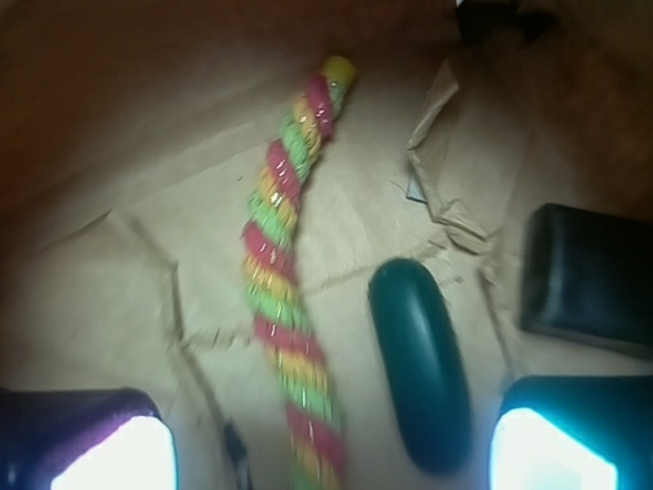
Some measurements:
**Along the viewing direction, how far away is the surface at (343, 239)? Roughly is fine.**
6 inches

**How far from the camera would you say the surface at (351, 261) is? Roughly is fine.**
6 inches

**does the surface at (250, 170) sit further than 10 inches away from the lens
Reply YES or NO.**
NO

